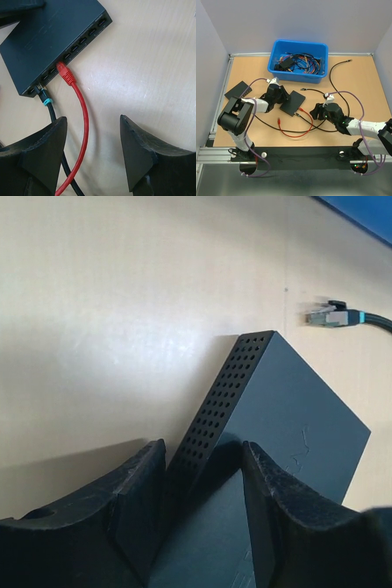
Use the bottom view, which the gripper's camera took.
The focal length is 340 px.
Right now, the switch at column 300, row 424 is 5 centimetres from the gripper tips.
